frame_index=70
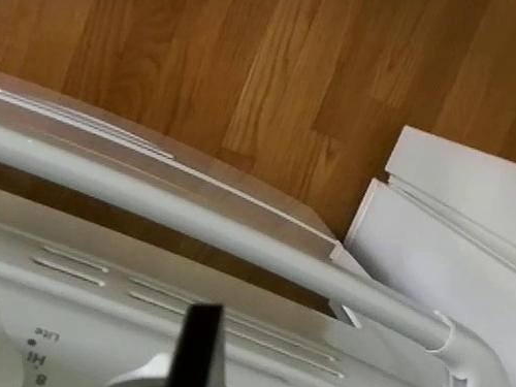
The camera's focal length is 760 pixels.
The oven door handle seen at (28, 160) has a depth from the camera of 31.1 centimetres.
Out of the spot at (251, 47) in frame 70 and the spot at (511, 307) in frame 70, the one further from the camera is the spot at (251, 47) in frame 70.
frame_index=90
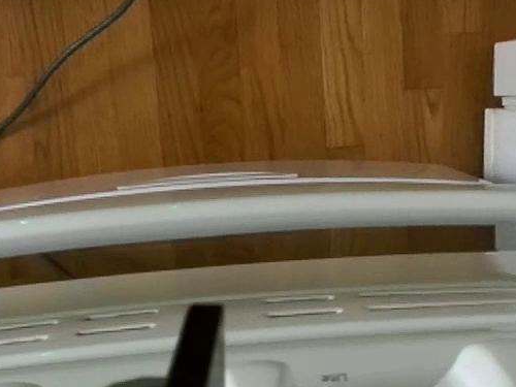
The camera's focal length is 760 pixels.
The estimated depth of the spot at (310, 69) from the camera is 107.9 centimetres.
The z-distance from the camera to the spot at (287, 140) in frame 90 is 109.0 centimetres.
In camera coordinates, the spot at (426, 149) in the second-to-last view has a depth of 99.6 centimetres.
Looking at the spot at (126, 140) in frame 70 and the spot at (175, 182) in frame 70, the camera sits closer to the spot at (175, 182) in frame 70.
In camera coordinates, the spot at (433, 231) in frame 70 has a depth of 87.8 centimetres.
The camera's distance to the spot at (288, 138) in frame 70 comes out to 113.1 centimetres.
